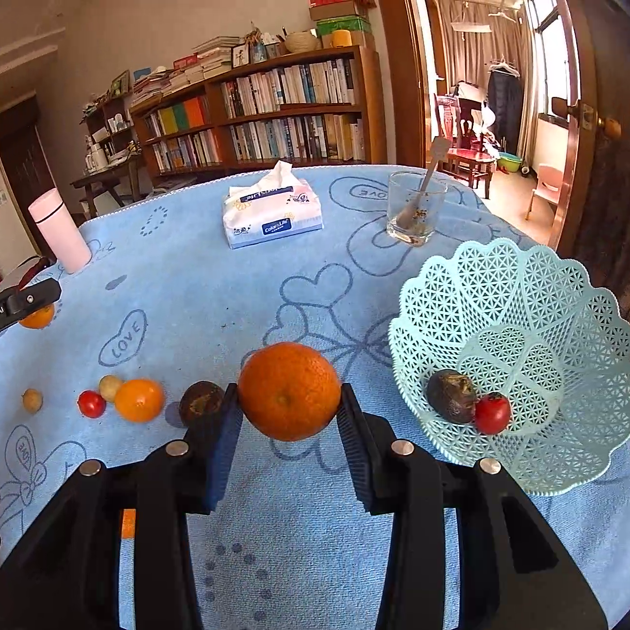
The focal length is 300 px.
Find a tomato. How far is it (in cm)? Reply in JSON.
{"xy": [493, 407], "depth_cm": 15.6}
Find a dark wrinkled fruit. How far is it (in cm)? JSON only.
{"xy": [450, 392], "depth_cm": 16.5}
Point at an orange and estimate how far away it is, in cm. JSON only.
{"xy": [289, 388], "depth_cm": 9.9}
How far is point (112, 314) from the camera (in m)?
0.328
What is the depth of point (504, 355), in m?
0.197
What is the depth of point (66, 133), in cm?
238.8
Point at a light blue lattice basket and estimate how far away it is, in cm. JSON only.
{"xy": [517, 320], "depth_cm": 21.1}
